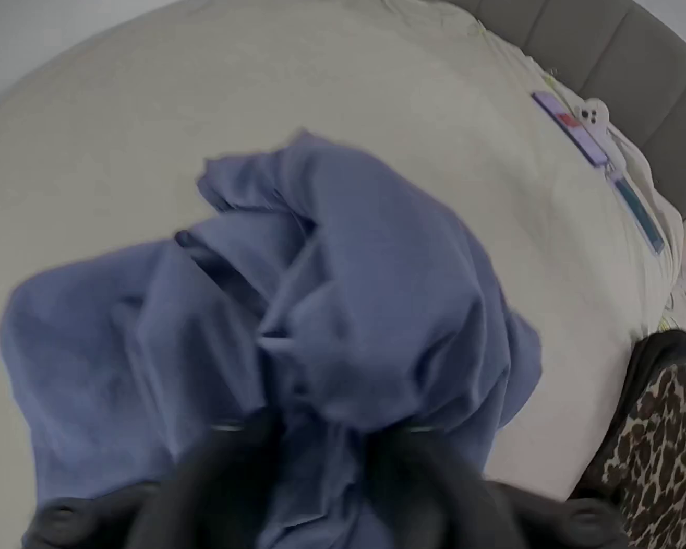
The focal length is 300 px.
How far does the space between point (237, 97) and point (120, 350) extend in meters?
0.25

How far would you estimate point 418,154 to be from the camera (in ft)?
0.81

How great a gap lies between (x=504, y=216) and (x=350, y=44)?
0.33 m

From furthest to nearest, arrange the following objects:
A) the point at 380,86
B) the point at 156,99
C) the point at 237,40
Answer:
the point at 237,40 > the point at 380,86 > the point at 156,99

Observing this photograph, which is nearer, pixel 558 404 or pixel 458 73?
pixel 558 404

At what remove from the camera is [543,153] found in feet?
0.99

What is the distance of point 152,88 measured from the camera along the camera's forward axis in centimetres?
24.8

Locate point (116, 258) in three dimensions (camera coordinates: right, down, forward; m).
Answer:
(-0.129, -0.010, 0.136)

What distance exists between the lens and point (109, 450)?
112 millimetres

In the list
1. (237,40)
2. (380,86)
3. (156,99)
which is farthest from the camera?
(237,40)

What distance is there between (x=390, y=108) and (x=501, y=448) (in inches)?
12.38

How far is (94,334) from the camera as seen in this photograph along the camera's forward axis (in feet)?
0.42

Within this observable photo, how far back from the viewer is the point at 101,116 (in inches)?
8.64

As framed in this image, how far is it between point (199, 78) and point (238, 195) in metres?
0.22

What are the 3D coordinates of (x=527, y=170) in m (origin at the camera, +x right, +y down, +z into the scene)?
(0.205, -0.115, 0.276)

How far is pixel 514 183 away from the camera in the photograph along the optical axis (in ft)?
0.85

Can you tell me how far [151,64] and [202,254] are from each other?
35.5 cm

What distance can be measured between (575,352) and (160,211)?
13.38 inches

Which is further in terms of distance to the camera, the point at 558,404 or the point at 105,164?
the point at 105,164

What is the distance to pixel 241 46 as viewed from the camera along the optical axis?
311 mm

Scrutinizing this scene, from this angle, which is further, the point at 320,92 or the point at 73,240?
the point at 320,92

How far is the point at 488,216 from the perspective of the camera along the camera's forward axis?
23.1 centimetres

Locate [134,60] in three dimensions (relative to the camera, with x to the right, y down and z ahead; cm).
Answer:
(-30.1, -32.0, 28.6)
